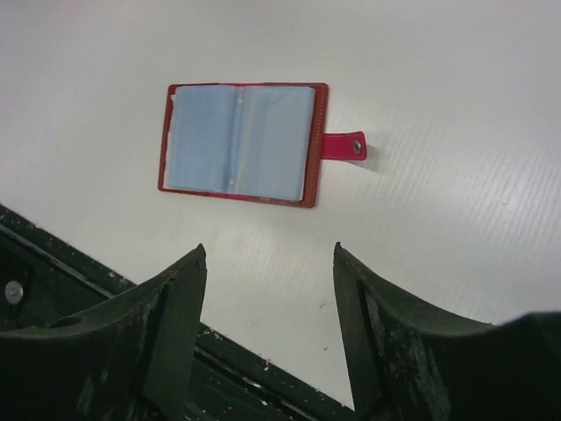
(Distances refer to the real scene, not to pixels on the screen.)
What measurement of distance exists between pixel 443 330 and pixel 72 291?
420 mm

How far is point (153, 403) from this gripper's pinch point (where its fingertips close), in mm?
73

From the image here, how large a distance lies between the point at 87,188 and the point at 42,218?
78 millimetres

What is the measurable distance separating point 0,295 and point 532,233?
21.53 inches

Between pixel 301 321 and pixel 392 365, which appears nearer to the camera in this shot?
pixel 392 365

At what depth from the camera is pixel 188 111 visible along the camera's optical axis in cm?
31.9

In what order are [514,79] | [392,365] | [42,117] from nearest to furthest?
[392,365] → [514,79] → [42,117]

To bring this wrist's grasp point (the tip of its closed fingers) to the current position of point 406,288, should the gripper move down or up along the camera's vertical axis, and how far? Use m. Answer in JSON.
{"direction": "down", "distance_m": 0.040}

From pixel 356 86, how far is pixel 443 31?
73 mm

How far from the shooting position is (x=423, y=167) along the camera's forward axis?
0.855 ft

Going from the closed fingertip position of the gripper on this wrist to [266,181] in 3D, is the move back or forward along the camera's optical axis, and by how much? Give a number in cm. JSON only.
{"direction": "forward", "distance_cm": 14.5}

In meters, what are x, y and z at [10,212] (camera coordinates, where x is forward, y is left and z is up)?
(0.417, 0.335, 0.000)

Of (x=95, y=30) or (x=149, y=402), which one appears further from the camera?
(x=95, y=30)

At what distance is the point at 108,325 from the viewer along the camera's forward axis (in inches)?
2.85

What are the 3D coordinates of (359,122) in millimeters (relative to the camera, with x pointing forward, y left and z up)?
(276, -62, 72)

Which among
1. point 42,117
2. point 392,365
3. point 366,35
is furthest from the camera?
point 42,117

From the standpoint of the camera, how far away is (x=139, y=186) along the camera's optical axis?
349 mm

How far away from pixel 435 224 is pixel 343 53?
0.156 metres

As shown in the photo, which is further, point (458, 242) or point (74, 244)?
point (74, 244)

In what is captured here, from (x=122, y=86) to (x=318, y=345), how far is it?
0.321 m

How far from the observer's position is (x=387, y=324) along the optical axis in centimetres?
7.4

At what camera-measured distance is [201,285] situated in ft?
0.455

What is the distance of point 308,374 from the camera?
11.49 inches

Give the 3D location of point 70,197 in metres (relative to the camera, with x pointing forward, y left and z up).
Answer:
(0.382, 0.238, 0.016)

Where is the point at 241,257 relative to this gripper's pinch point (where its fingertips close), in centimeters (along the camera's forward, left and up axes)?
(16.3, 3.1, -2.1)

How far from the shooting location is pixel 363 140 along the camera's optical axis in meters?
0.241

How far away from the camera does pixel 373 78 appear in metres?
0.273
